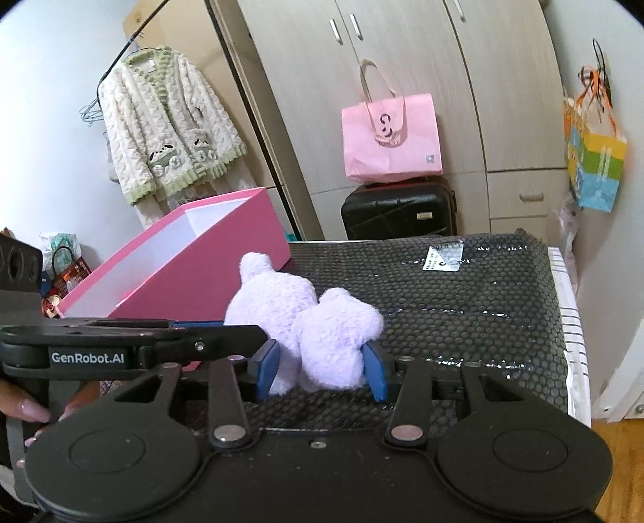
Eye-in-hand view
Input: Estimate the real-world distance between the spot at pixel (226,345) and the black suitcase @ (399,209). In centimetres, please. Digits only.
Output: 81.7
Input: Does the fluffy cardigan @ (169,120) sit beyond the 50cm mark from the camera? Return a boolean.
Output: true
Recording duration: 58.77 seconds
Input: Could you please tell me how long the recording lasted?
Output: The recording lasted 58.77 seconds.
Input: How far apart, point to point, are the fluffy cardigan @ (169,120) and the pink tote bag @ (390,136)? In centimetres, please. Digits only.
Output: 83.7
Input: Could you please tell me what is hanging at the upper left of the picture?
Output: It is a fluffy white cardigan with green trim.
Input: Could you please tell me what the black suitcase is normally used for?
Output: Carrying belongings when travelling.
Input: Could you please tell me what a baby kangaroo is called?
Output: A baby kangaroo is called a joey.
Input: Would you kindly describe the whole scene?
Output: A black gripper reaches towards a fluffy pale lavender item on a surface covered with dark bubble wrap, next to an open pink box. Behind it are pale cupboards, a dark case with a pink bag on top, and a cardigan on a rail. A colourful bag hangs on the wall at the right.
